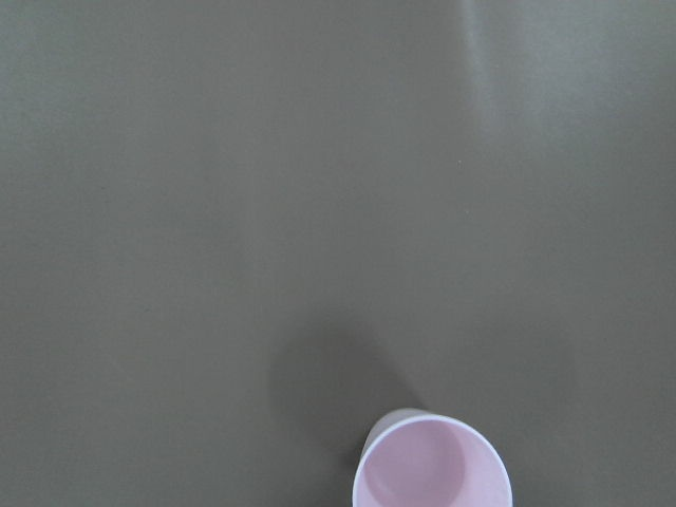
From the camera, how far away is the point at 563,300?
33.1cm

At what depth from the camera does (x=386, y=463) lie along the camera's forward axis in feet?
1.02

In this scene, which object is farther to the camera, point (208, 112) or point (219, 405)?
point (208, 112)

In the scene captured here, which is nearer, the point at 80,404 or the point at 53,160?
the point at 80,404

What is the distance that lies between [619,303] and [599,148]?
11.0 centimetres

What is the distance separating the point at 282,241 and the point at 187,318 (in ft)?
0.27

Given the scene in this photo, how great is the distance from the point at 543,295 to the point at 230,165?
0.23 meters

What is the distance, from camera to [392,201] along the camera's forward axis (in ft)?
1.12

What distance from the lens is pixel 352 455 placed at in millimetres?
315

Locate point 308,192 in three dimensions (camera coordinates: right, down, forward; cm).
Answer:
(-2.0, -4.4, 34.0)

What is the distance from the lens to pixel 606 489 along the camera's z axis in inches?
12.32

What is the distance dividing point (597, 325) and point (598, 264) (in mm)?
42

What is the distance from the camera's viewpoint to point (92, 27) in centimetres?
35.6

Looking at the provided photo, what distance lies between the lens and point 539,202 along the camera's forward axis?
1.119 feet

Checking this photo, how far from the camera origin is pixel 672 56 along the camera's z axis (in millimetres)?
359

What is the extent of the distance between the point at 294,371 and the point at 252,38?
23.9cm

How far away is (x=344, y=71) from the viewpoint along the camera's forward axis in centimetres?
35.4

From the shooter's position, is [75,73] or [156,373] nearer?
[156,373]

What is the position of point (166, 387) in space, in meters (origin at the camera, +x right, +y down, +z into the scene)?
(-0.112, 0.085, 0.320)

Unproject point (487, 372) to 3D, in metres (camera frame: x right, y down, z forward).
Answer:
(0.098, 0.076, 0.324)

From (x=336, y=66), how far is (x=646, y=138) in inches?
8.97
